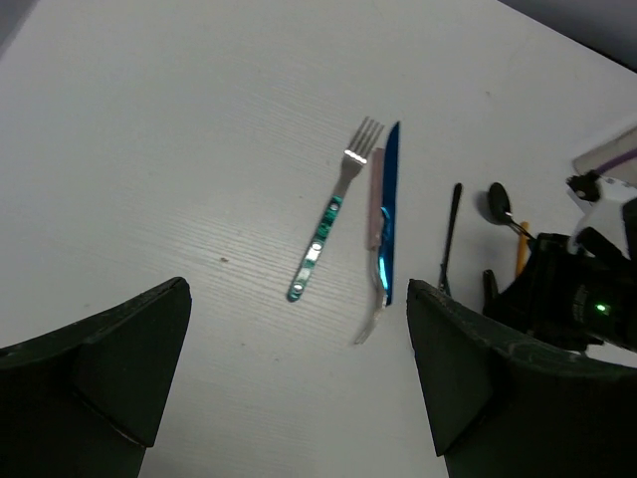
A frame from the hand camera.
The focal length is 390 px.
The estimated distance from pixel (35, 117) to the blue-handled knife at (390, 209) is 35cm.
Between pixel (237, 97) and pixel (519, 105), the object deeper in the scene is pixel (519, 105).
The scene depth at pixel (78, 105) is 36cm.
The scene depth at the blue-handled knife at (390, 209) is 43cm.
By my estimate, the teal-handled fork at (326, 217) is 40cm from the camera.
Measured in 3D, the distance from pixel (237, 97) to the teal-handled fork at (326, 217) is 16cm.
Along the camera's viewing axis, pixel (545, 51) is 56cm out.
The z-distance from the camera to pixel (325, 266) is 39cm.
